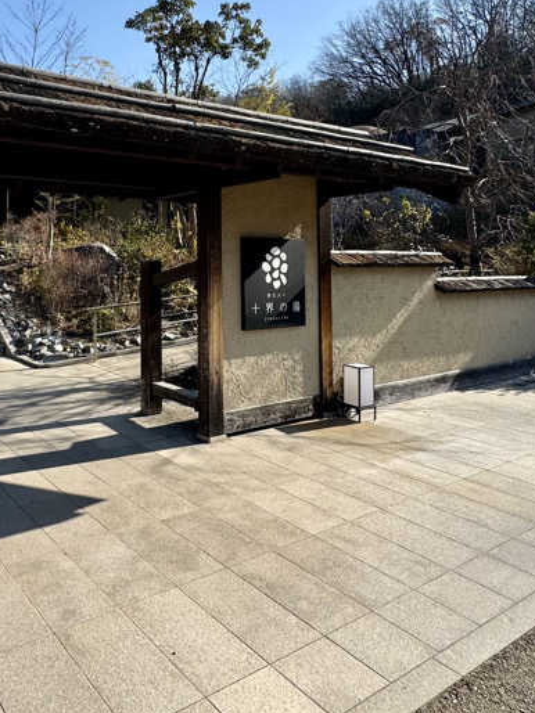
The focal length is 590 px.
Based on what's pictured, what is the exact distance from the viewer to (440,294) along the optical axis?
849 centimetres

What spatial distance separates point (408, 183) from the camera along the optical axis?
249 inches

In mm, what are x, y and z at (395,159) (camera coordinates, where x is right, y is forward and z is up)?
(1239, 5827, 1967)

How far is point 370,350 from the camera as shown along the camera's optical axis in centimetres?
769

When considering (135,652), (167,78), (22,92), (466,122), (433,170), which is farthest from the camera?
(167,78)

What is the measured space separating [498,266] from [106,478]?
9737 mm

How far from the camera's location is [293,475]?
530 centimetres

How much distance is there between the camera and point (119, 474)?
16.8 feet

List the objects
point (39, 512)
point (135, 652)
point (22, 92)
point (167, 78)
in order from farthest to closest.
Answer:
point (167, 78) → point (39, 512) → point (22, 92) → point (135, 652)

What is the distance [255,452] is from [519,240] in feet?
28.2

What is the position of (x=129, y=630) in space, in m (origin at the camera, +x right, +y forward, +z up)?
(-0.70, 3.08, -1.28)

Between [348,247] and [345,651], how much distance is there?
15437 millimetres

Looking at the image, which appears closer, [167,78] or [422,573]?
[422,573]

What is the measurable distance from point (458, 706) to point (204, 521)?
190 cm

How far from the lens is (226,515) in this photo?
14.6 feet

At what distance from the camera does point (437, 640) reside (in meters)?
3.28

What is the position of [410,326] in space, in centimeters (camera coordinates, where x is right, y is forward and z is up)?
(178, 815, 49)

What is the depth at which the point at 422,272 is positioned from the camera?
8111 mm

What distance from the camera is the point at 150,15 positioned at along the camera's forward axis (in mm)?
15459

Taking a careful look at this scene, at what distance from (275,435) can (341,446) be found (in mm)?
671

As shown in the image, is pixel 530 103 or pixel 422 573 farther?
pixel 530 103

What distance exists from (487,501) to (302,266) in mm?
2789

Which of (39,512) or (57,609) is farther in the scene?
(39,512)
